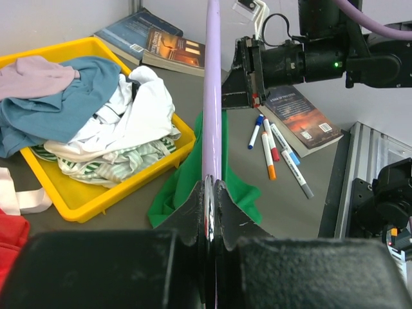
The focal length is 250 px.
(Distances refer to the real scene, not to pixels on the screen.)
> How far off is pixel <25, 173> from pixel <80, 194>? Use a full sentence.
The distance from pixel <80, 194> to pixel <25, 173> is 9.9 centimetres.
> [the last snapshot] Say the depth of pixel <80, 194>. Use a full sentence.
The camera sees pixel <80, 194> at a depth of 41.1 centimetres.
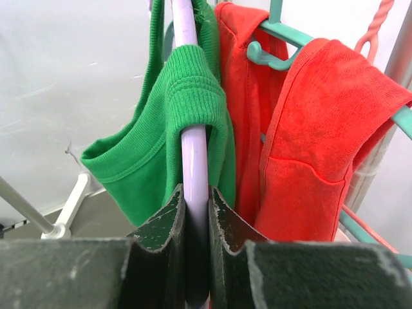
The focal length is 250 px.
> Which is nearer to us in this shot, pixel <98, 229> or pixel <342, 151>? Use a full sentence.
Weighing pixel <98, 229> against pixel <342, 151> for camera distance, the nearer is pixel <342, 151>.
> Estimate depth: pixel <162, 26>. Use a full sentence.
Looking through the camera, pixel <162, 26> is about 15.9 centimetres away.
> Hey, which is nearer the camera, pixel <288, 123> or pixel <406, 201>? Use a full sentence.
Pixel <288, 123> and pixel <406, 201> differ in depth, and the closer of them is pixel <288, 123>.
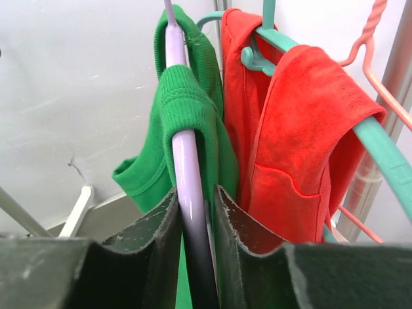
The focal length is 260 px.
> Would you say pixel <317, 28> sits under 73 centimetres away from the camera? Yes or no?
yes
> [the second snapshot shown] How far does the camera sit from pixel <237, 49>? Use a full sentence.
In camera coordinates, pixel <237, 49> has a depth of 16.1 centimetres.
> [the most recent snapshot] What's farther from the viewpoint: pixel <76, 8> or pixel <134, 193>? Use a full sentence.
For pixel <76, 8> versus pixel <134, 193>, the deeper object is pixel <76, 8>.
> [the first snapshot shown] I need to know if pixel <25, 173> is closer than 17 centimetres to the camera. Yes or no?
no
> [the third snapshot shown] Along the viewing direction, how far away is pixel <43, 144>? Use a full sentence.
Measured from the camera, pixel <43, 144> is 60.4 centimetres away.
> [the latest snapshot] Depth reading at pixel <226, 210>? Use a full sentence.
From the lens, pixel <226, 210> is about 10.4 centimetres away.
